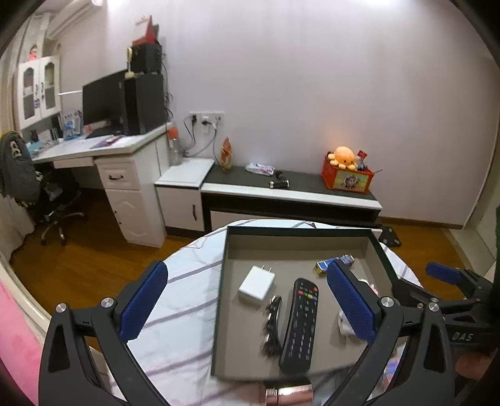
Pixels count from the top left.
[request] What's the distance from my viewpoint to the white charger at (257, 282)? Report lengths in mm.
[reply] 266
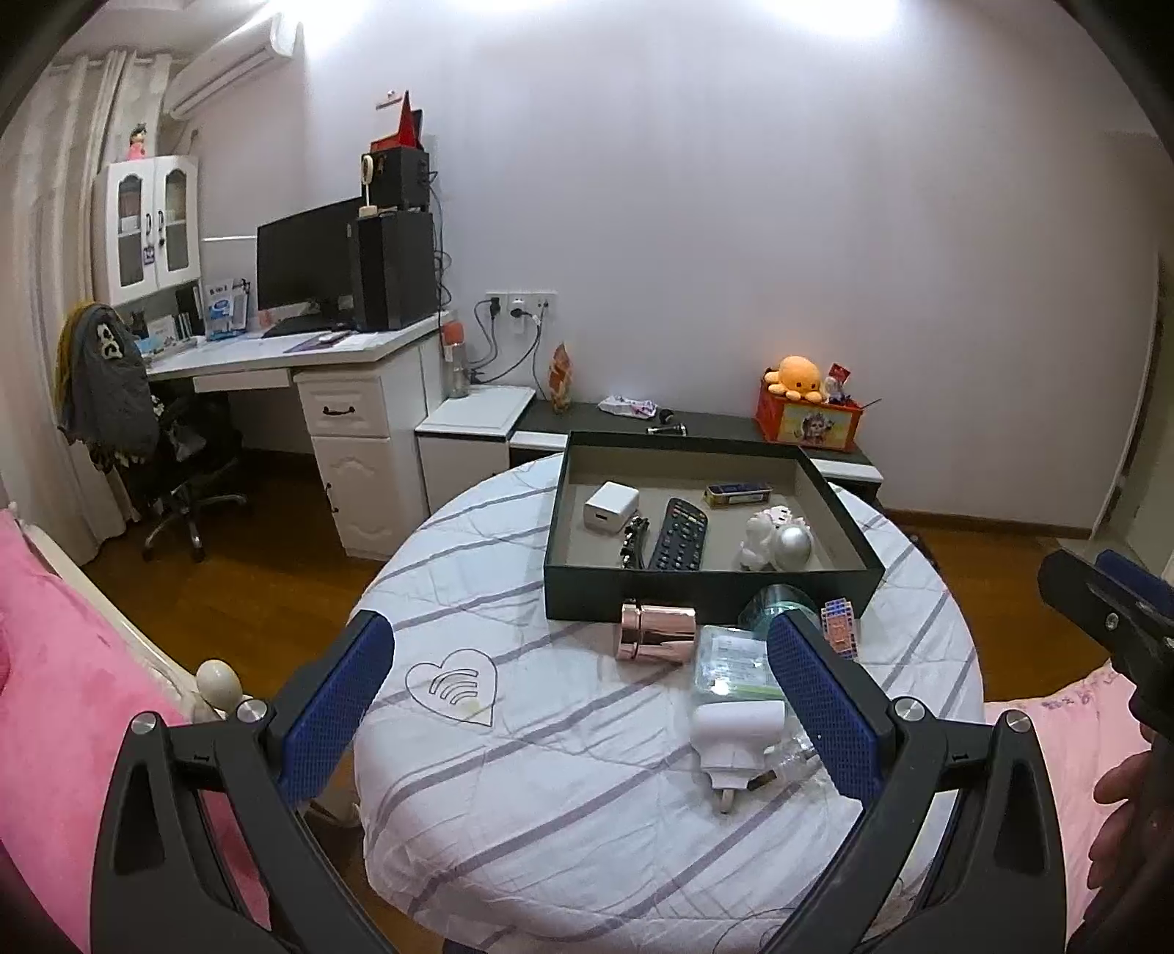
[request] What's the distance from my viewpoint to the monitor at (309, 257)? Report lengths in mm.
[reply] 1290
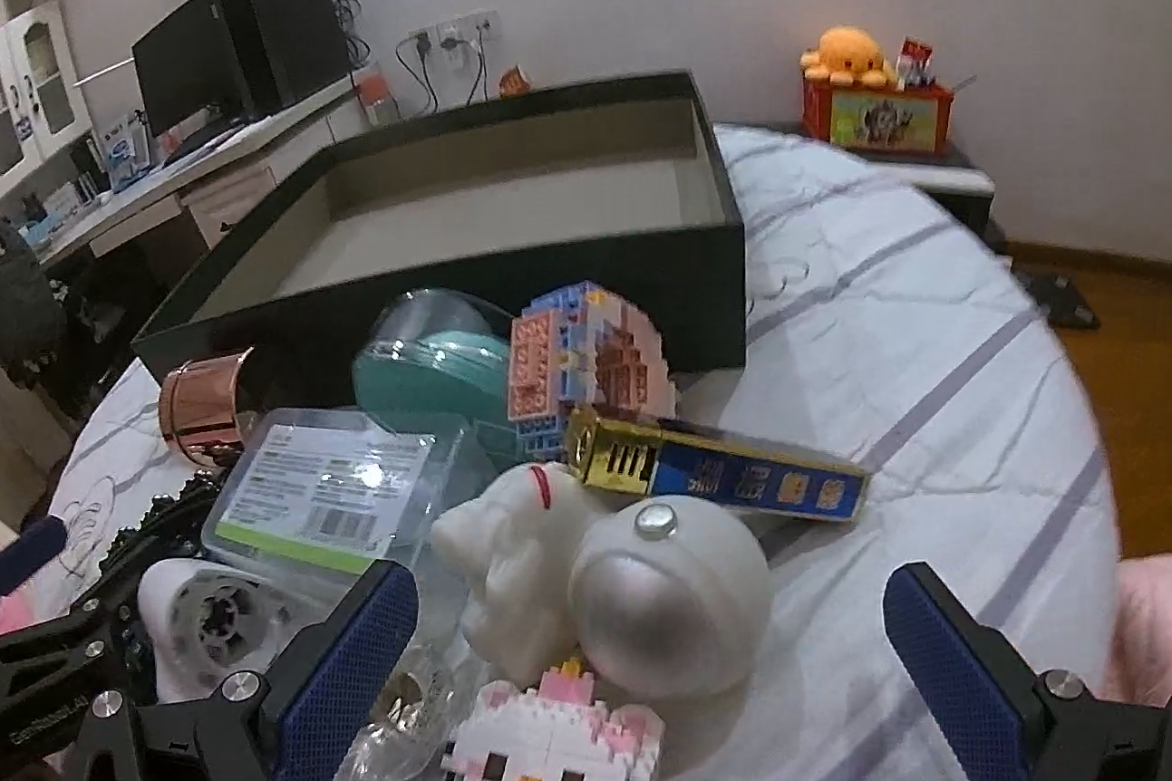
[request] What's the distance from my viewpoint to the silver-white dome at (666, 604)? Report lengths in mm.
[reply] 99
